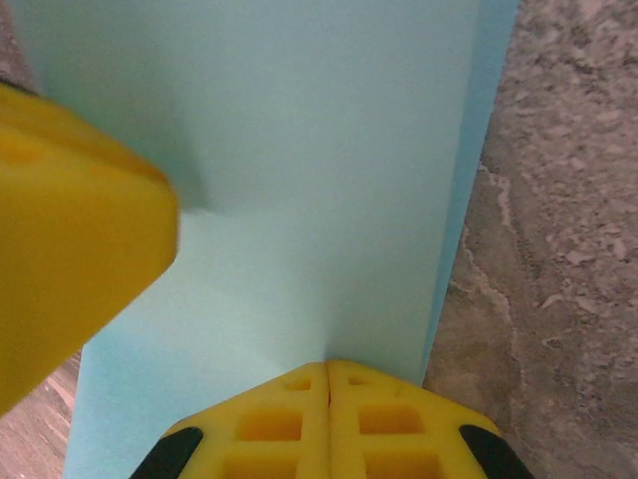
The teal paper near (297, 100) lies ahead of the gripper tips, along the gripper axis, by 1.1 cm.
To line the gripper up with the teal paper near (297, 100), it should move 0.7 cm left and 6.0 cm up.
